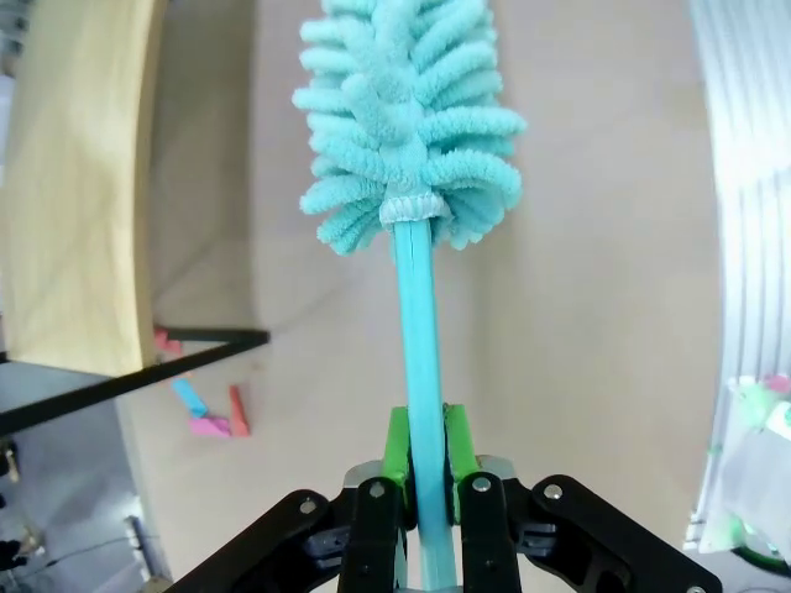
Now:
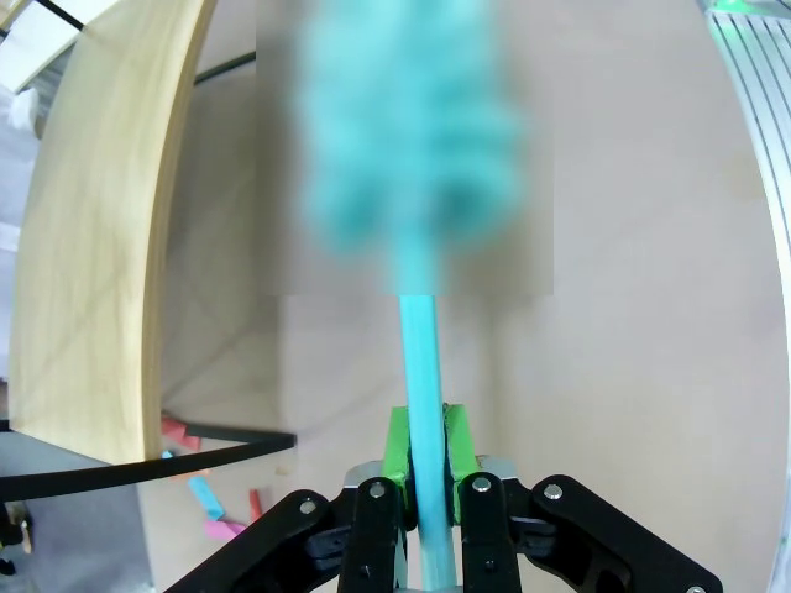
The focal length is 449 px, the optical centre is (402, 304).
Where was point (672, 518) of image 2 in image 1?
[607, 415]
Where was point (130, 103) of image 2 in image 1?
[104, 40]
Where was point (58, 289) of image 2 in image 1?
[47, 221]
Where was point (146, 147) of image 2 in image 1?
[124, 83]
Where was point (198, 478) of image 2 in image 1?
[181, 380]
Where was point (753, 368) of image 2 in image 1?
[687, 288]
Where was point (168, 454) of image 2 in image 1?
[156, 360]
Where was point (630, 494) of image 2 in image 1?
[568, 390]
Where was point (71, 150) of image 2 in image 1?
[47, 87]
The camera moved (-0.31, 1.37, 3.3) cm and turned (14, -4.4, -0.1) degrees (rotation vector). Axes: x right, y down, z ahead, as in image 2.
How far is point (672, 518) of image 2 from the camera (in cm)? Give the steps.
Match in image 1: (607, 415)
Lens distortion: too large to triangulate
Depth by eye ≈ 25.6 cm
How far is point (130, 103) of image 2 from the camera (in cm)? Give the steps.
Match in image 1: (104, 40)
Lens distortion: too large to triangulate
Depth by eye ≈ 25.0 cm
